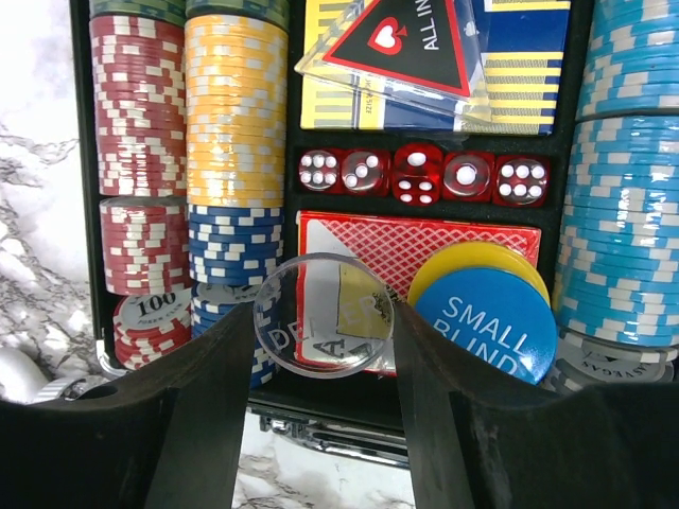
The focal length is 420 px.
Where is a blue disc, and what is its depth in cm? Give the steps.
Location: (489, 323)
Edge pixels: (435, 282), (555, 349)
Size in pixels = sqrt((555 - 435)**2 + (349 - 282)**2) = 137 px
True size ~ 4.5 cm
Depth = focal length * true size / size in pixels = 420 * 4.5 / 137 = 13.8 cm
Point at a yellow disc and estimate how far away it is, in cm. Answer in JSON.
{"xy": [465, 255], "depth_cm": 14.9}
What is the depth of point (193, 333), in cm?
17.6
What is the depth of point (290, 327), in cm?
15.9
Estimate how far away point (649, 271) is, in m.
0.12
